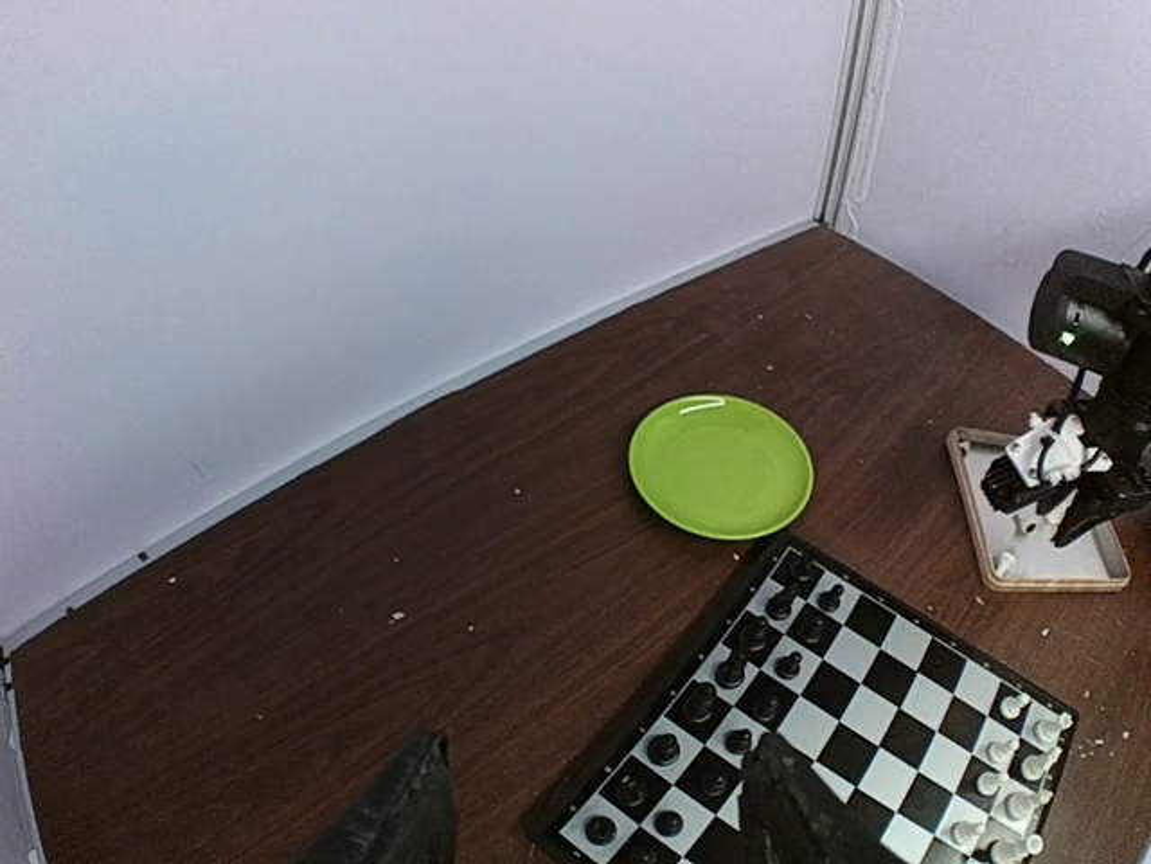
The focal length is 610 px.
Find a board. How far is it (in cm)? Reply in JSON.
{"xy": [889, 702], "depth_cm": 34.3}
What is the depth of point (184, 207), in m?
0.331
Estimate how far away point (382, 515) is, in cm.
46.7
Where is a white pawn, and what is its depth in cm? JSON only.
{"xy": [1049, 729], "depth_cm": 30.8}
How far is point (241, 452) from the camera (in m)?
0.476
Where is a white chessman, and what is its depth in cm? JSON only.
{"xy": [1020, 805], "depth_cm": 27.6}
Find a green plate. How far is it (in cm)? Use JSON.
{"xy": [722, 467], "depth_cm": 49.1}
